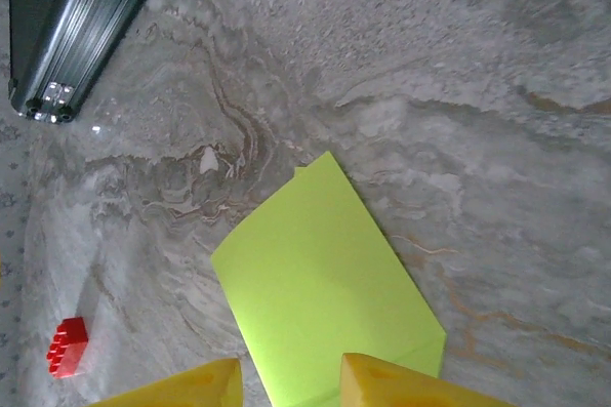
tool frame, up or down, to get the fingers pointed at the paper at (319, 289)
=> It's down.
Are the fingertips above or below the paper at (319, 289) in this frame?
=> The fingertips appear below the paper at (319, 289) in the frame.
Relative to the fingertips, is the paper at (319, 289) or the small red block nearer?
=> The answer is the paper.
